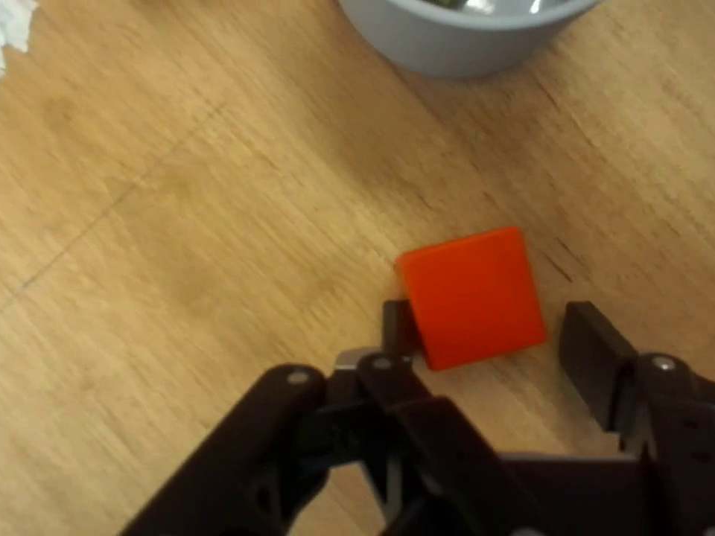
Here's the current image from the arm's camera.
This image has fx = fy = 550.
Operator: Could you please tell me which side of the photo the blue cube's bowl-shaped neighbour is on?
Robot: The cube is orange-red, not blue; the bowl is at the top.
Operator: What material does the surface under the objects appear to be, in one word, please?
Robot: Wood
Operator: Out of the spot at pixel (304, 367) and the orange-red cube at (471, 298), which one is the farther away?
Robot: The orange-red cube at (471, 298).
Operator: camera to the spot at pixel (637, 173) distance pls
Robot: 16.6 cm.
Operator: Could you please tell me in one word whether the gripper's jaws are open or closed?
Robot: Open
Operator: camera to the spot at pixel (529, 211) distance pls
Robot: 16.8 cm.
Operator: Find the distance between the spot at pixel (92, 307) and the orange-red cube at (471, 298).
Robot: 11.5 cm.
